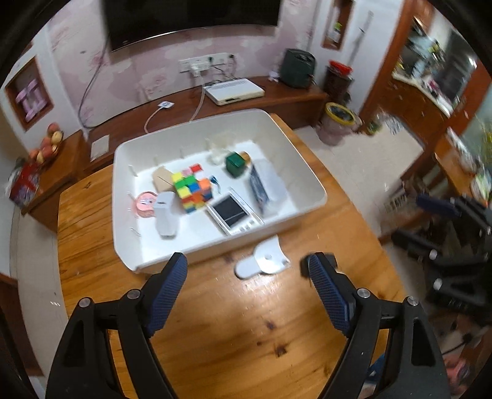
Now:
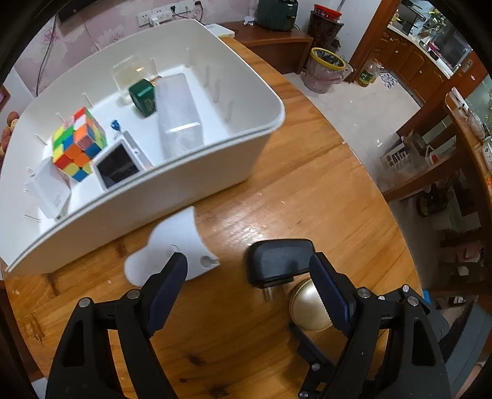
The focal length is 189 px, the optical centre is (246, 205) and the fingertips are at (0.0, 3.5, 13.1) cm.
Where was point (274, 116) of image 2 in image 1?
[320, 197]
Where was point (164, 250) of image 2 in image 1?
[263, 258]
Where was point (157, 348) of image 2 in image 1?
[247, 319]
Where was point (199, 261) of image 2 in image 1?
[282, 263]
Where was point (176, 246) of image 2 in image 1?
[270, 255]
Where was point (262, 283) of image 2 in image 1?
[308, 277]
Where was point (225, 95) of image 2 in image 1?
[288, 175]
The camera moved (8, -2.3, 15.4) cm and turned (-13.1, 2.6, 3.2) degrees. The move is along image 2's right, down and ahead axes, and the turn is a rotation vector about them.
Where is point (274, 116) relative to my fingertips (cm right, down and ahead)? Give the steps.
Same point in image 1: (320, 197)
Lens distortion: too large to triangulate
Estimated depth ≈ 11.3 cm
Right of the camera ≈ 1.8 cm
Down from the camera ≈ -5.8 cm
Offset = (right, down, depth) − fingertips = (1.8, -5.8, 11.3) − (0.0, 3.5, 13.1) = (1.8, -9.3, -1.8) cm
Between the fingers? no
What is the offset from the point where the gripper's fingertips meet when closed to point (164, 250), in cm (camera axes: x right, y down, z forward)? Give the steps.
Same point in image 1: (263, 258)
Lens distortion: too large to triangulate
Estimated depth ≈ 13.7 cm
Right of the camera ≈ -6.5 cm
Down from the camera ≈ 3.6 cm
Offset = (right, down, depth) − fingertips = (-6.5, 3.6, 13.7) − (0.0, 3.5, 13.1) = (-6.5, 0.1, 0.6) cm
Between the fingers? no
